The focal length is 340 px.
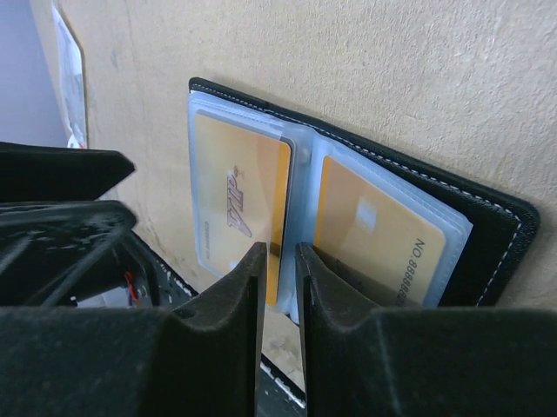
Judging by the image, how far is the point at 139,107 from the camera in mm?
264

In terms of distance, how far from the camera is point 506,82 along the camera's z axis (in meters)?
0.078

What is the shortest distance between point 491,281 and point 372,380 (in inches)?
2.67

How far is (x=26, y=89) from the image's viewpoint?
53.2 cm

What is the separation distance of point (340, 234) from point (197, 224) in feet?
0.318

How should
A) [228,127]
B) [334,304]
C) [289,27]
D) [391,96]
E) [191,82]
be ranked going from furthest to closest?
[191,82], [228,127], [289,27], [391,96], [334,304]

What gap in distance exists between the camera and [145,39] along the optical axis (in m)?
0.221

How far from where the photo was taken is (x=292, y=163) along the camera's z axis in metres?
0.128

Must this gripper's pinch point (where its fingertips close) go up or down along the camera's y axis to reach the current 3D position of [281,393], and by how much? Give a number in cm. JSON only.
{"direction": "down", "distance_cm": 9.6}

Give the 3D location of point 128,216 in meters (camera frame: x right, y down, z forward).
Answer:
(-0.063, 0.001, 0.138)

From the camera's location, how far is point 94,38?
0.302m

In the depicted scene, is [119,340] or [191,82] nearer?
[119,340]

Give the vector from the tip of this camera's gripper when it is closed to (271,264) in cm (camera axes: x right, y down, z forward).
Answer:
(-0.5, 0.7, 0.5)

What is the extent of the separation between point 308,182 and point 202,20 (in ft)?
0.335

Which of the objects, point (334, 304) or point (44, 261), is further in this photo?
point (44, 261)

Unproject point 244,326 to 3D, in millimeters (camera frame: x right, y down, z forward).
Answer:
(-9, 24, 73)

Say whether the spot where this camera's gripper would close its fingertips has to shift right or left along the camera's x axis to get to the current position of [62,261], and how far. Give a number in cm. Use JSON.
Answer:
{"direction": "left", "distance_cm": 8.7}

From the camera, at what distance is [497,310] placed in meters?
0.034

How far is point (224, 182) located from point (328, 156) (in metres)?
0.061

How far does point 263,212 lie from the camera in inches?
5.85

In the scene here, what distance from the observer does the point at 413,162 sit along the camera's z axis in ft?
0.323

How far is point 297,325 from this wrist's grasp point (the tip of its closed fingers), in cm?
5.3

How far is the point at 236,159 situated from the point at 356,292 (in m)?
0.084

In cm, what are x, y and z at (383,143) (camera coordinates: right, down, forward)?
(3.1, -2.2, 10.8)

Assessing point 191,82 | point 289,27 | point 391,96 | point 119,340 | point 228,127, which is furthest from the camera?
point 191,82

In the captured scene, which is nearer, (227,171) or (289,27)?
(289,27)

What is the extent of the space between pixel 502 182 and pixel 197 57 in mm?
156
